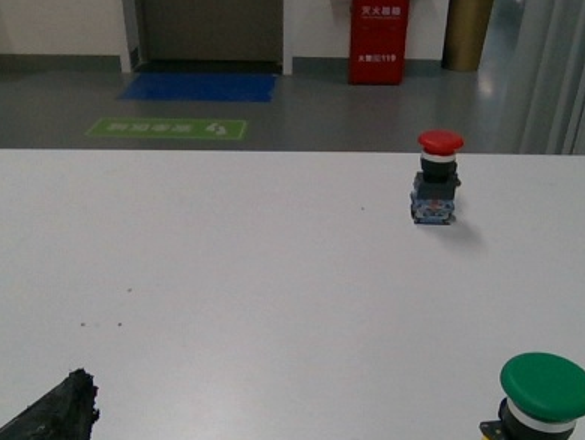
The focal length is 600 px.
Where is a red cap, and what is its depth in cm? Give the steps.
Pixel: (440, 143)
Edges: (419, 142), (462, 142)
Apparent size = 462 - 419 = 43 px
Actual size ≈ 3.6 cm
Distance from the camera = focal length * actual size / apparent size = 600 * 3.6 / 43 = 50.2 cm
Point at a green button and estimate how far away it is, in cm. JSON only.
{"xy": [549, 388], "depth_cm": 23.7}
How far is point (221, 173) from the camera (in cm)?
61.5
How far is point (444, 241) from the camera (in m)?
0.497
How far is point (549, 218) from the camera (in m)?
0.533
